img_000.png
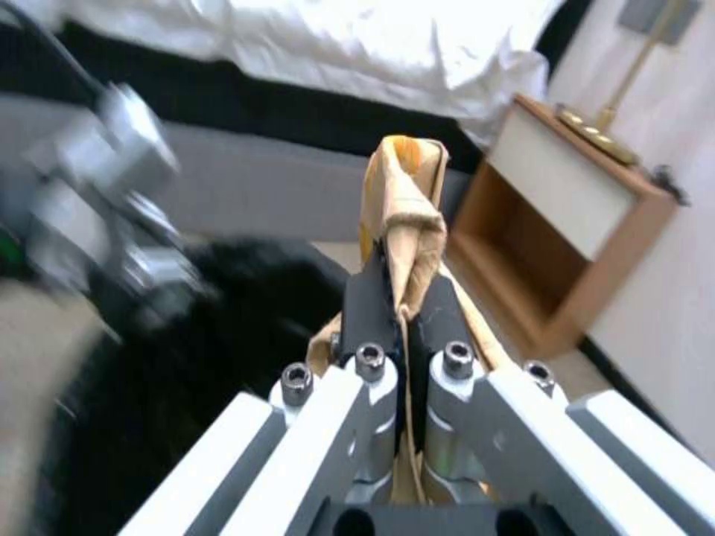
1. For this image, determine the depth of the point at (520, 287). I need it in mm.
1155
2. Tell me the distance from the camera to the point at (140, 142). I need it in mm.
235
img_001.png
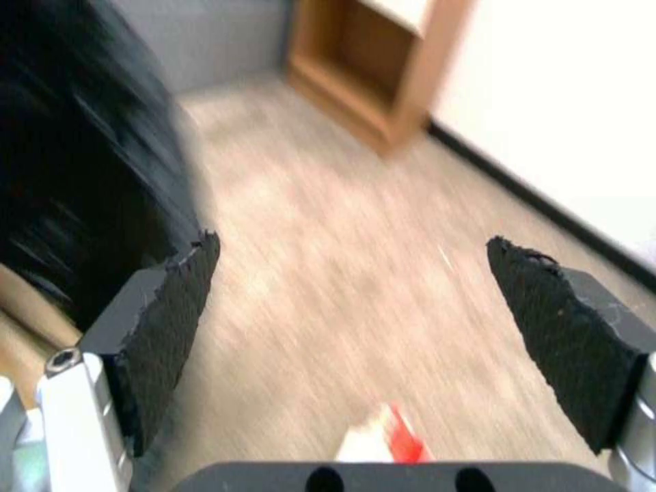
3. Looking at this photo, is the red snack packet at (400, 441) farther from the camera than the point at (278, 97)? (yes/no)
No
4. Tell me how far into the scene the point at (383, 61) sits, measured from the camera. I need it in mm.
1194
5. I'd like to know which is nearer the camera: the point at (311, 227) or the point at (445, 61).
point at (311, 227)
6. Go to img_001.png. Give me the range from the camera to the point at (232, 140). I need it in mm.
802
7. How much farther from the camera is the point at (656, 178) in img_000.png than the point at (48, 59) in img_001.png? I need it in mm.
795
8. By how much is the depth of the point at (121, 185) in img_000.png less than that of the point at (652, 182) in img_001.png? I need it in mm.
656
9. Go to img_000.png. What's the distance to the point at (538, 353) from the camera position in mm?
1016
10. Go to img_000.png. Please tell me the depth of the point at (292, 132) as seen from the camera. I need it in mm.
833
